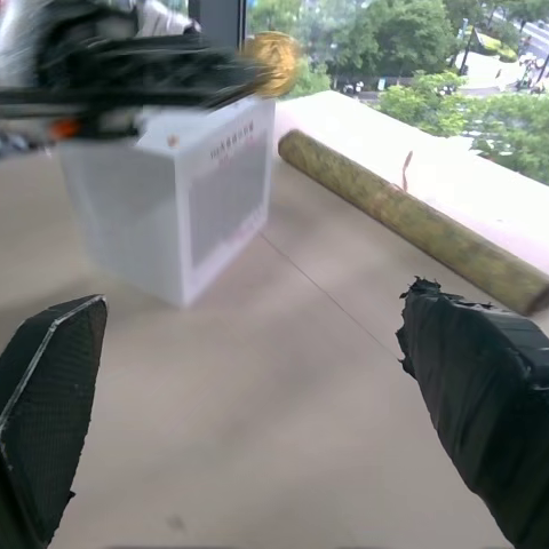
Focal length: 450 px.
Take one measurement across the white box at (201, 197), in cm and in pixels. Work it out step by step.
Real span: about 19.1 cm
Endpoints: (85, 238), (270, 174)
Span in pixels = sqrt((270 - 85)^2 + (238 - 174)^2) = 196 px
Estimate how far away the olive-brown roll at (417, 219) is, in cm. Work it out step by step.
Real span: about 4.2 cm
Endpoints: (406, 239), (427, 204)
Span in pixels = sqrt((427 - 406)^2 + (239 - 204)^2) = 41 px
Distance = focal length * real span / span in pixels = 450 * 4.2 / 41 = 46.1 cm
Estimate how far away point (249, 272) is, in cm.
44.3
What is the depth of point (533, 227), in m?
0.487
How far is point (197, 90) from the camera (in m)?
0.177
